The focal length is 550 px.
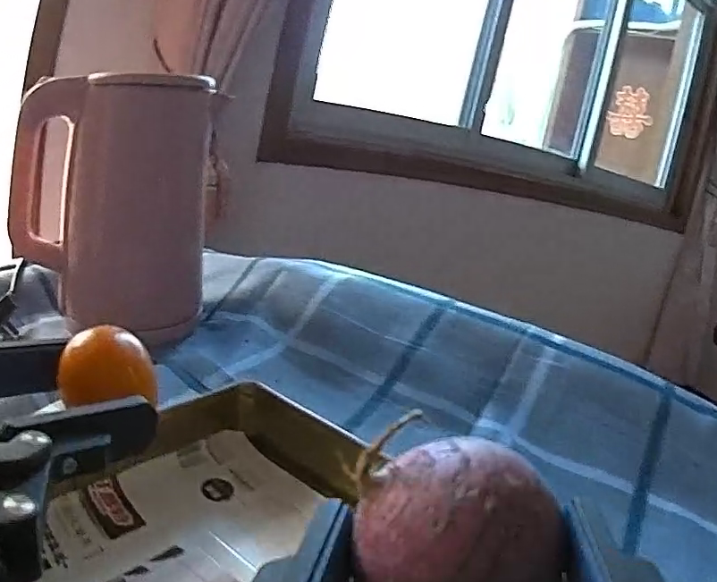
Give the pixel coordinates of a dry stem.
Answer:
[367, 457]

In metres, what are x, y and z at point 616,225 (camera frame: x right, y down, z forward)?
(0.961, -0.272, 1.904)

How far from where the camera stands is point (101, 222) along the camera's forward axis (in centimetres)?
42.4

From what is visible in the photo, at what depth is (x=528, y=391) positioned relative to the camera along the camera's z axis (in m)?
0.402

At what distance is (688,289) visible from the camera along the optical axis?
2.123 metres

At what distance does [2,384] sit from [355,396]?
288mm

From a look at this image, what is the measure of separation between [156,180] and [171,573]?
31.3cm

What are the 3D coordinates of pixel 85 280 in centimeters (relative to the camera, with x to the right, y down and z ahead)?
(-23.9, -1.7, 43.6)

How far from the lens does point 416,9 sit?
1.361 meters

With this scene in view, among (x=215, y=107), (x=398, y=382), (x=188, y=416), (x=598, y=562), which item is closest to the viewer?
(x=598, y=562)

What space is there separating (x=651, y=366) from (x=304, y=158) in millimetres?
1907

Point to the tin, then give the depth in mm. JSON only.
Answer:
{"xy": [283, 422], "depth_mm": 316}

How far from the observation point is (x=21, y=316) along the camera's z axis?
0.454 metres

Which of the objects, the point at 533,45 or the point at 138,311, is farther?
the point at 533,45

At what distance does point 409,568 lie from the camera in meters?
0.088

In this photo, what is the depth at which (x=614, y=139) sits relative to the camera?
1.932 m

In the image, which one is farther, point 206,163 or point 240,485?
point 206,163

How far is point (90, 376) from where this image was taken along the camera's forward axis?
158mm

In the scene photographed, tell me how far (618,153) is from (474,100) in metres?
0.826
